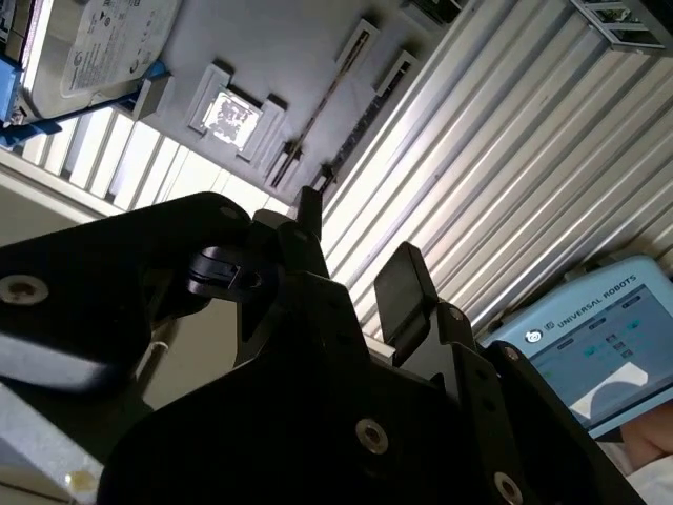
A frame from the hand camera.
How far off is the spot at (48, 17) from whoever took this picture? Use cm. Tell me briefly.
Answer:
About 17.4 centimetres.
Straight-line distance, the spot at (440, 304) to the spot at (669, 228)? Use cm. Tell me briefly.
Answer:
Approximately 39.6 centimetres.
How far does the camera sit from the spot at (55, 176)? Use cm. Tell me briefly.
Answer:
The spot at (55, 176) sits about 36.6 centimetres away.
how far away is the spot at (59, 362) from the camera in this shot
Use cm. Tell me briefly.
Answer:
6.0 centimetres or so.
